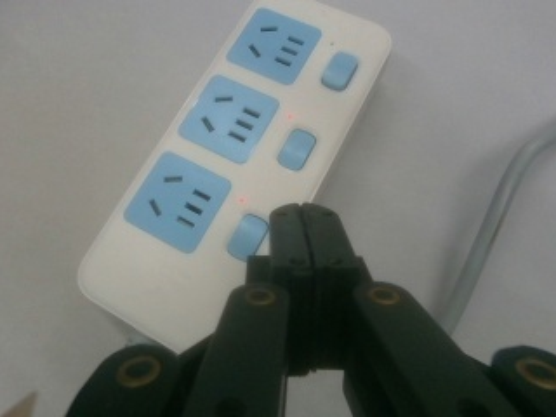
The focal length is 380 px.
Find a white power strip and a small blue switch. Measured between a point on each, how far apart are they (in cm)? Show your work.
White power strip: pixel (240, 160), depth: about 15.7 cm
Small blue switch: pixel (251, 231), depth: about 14.8 cm
Difference across the image: about 2.9 cm
Depth difference = 15.7 - 14.8 = 0.9 cm
Distance = sqrt(difference across the image^2 + depth difference^2) = sqrt(2.9^2 + 0.9^2) = 3.0 cm
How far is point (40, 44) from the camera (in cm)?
21.5
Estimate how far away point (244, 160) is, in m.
0.157
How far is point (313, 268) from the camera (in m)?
0.083
